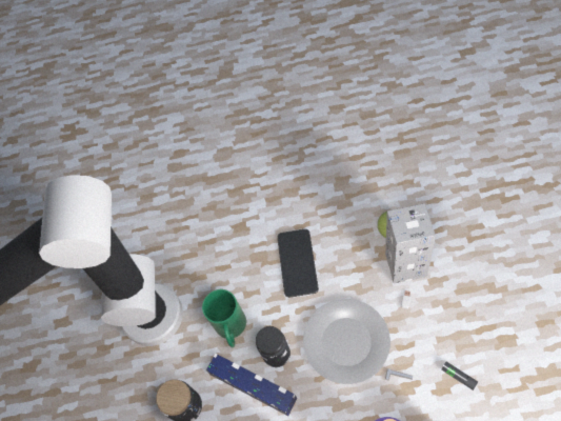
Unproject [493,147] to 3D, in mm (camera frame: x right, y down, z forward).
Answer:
(508, -150, 1464)

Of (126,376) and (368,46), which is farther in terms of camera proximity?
(368,46)

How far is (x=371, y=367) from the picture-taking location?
1.246m

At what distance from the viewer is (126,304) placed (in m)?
1.162

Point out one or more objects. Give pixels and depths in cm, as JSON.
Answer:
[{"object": "battery", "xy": [459, 376], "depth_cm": 120.8}, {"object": "jar", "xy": [273, 346], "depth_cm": 119.6}, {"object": "mug", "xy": [221, 311], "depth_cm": 135.4}]

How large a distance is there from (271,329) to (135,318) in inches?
10.67

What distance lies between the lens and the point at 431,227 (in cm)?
116.1

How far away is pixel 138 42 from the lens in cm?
179.2

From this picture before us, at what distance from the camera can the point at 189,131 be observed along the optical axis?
1609 mm

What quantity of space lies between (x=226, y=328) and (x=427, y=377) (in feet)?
1.361

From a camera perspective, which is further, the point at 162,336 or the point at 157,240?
the point at 157,240

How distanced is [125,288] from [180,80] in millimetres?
759

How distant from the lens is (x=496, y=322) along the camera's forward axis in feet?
4.160

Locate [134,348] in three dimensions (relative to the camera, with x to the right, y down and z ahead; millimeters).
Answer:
(-322, 304, 1343)

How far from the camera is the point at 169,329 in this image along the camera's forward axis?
131.8 centimetres

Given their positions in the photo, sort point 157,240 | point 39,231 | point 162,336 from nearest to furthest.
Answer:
point 39,231 → point 162,336 → point 157,240

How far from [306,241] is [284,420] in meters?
0.393

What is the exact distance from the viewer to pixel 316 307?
1.333 meters
